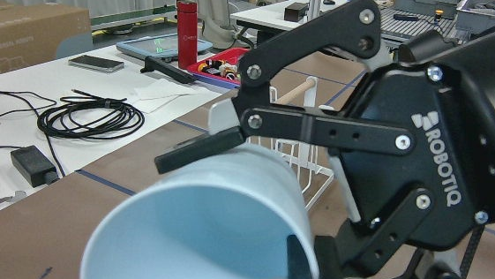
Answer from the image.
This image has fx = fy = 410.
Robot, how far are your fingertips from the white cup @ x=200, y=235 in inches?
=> 2.4 in.
